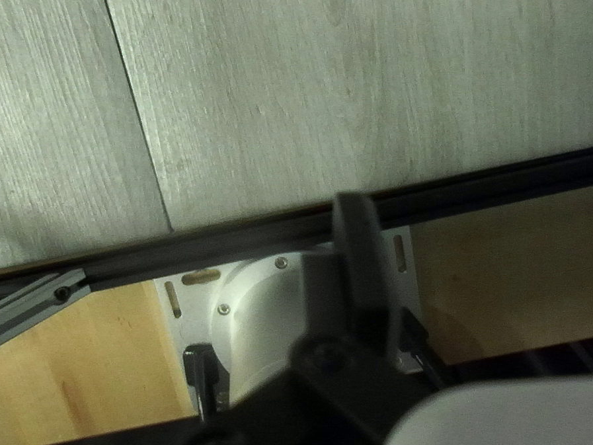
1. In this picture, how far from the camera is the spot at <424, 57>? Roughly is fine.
46 centimeters
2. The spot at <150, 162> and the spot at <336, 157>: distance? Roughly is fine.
13 centimeters
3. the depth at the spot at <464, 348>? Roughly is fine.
56 centimeters
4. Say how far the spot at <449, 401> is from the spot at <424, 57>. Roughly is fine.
41 centimeters
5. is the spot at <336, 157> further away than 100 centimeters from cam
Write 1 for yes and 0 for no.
0
